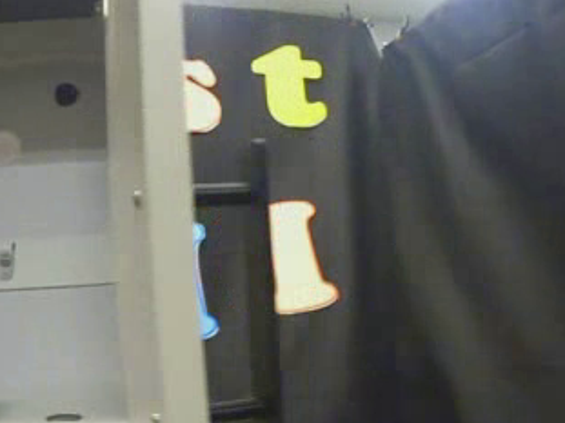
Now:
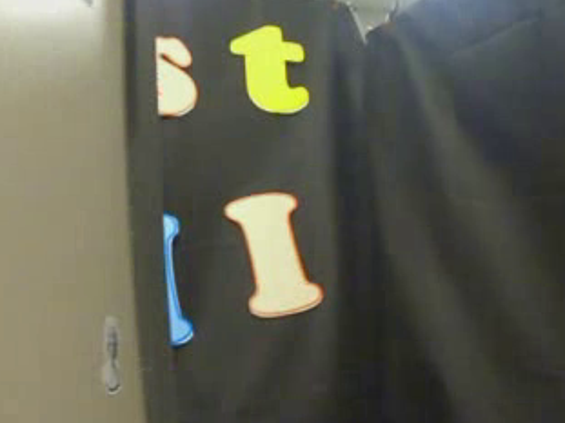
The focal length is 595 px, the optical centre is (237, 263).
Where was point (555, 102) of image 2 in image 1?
[545, 109]
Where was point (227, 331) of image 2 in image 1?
[250, 328]
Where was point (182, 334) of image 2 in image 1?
[208, 330]
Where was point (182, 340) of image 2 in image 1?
[208, 335]
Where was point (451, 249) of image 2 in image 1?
[456, 250]
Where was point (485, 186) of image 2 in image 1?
[486, 190]
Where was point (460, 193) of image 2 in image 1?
[464, 198]
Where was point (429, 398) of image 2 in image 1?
[436, 392]
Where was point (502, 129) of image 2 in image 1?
[499, 137]
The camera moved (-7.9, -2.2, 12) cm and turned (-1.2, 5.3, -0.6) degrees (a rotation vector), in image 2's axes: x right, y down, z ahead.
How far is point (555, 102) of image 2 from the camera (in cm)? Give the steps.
In image 1: (545, 109)
Lens distortion: too large to triangulate
Depth ≈ 100.4 cm
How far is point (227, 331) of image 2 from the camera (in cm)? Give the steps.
In image 1: (250, 328)
Lens distortion: too large to triangulate
Depth ≈ 137.4 cm
